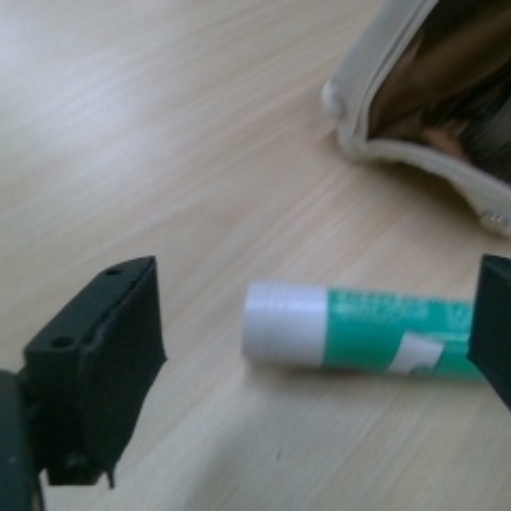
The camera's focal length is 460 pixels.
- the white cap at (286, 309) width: 2.6cm
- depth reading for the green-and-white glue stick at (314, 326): 14.3cm
